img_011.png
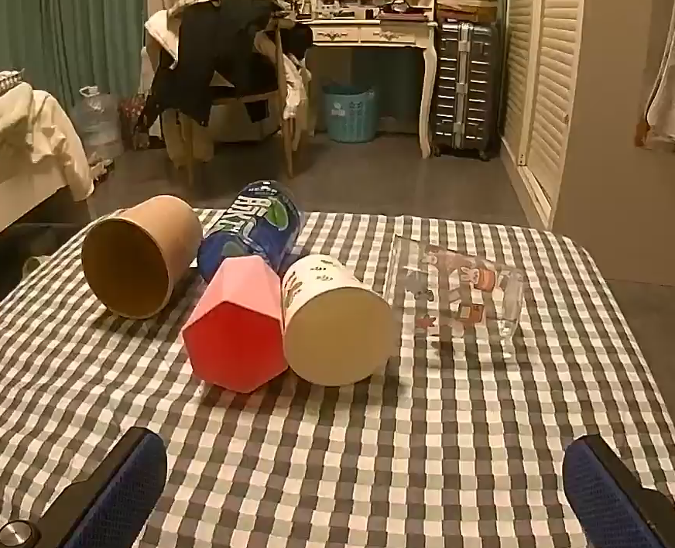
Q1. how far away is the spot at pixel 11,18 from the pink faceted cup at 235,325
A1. It's about 3.694 m.

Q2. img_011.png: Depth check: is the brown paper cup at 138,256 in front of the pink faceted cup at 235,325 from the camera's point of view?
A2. nope

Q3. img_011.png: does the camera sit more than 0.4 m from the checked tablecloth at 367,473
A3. nope

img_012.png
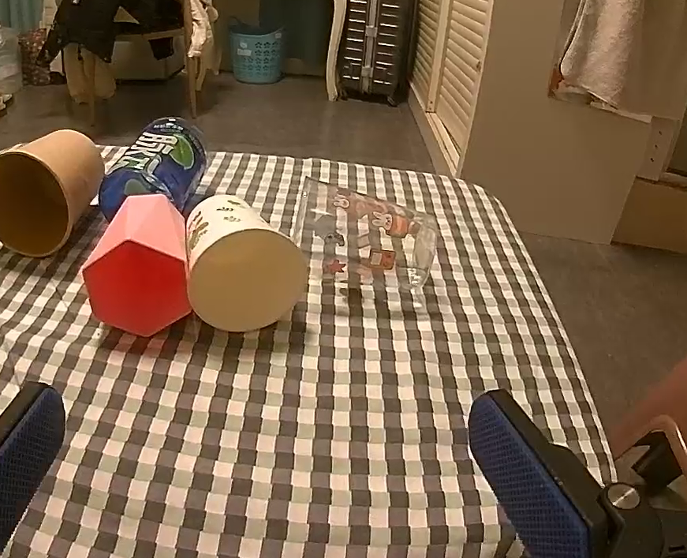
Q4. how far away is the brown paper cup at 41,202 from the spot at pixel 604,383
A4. Just about 1.140 m.

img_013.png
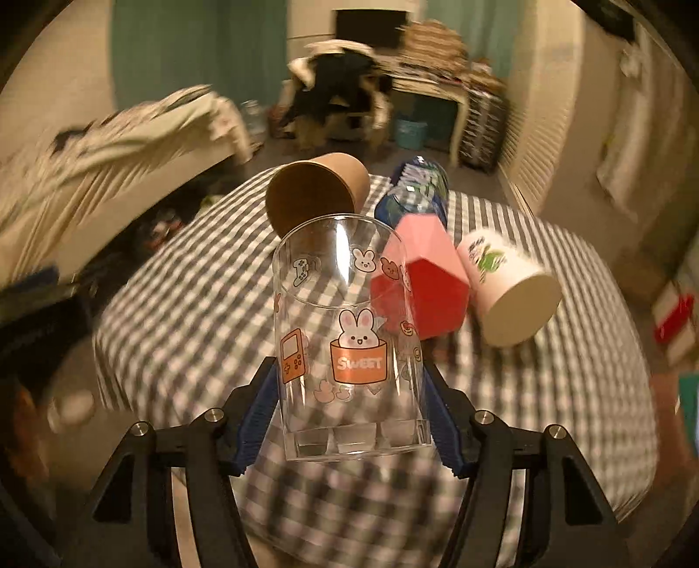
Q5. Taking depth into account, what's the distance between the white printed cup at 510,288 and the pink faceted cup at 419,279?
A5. It's about 0.060 m.

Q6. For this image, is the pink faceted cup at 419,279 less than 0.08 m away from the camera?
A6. nope

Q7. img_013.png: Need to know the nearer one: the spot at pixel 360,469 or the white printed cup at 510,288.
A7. the spot at pixel 360,469

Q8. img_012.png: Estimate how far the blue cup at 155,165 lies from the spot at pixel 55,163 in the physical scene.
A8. Roughly 0.076 m.

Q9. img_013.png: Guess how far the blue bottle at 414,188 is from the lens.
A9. The blue bottle at 414,188 sits about 0.216 m away.

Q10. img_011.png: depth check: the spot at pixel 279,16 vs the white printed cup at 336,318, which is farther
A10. That's the spot at pixel 279,16.

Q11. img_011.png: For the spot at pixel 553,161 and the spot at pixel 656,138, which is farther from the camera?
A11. The spot at pixel 553,161 is deeper.

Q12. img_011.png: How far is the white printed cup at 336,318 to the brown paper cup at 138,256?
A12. ~0.236 m

